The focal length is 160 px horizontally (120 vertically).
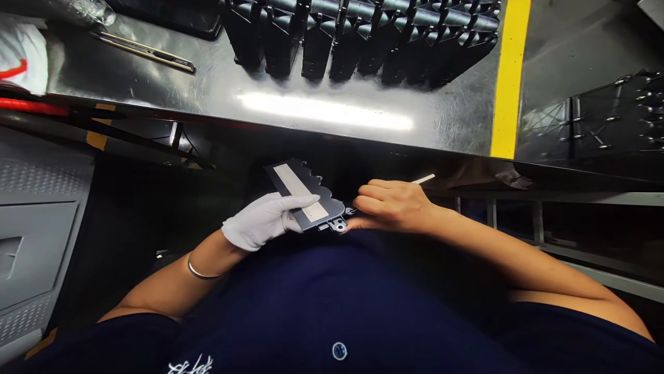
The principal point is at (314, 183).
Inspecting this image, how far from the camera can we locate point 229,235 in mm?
191

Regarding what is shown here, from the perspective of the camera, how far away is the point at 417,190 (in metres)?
0.195

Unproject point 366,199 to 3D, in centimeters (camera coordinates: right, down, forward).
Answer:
(6.1, 2.4, 19.0)

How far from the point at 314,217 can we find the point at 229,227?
10.1 cm

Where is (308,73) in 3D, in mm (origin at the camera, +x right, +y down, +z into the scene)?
(-9, -228, 254)

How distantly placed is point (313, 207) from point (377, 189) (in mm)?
87

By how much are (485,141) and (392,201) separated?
284mm

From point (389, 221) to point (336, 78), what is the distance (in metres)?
0.303

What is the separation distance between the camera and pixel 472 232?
197 millimetres

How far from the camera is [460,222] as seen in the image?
19.9cm

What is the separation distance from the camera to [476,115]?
0.971ft

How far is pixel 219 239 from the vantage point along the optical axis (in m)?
0.202

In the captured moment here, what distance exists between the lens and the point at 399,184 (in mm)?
194

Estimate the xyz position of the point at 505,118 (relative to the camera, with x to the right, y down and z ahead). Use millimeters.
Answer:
(353, -161, 301)

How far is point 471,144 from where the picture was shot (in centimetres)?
29.3

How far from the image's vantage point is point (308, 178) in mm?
258

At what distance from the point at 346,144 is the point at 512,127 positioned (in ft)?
1.748

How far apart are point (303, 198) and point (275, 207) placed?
3.8 cm
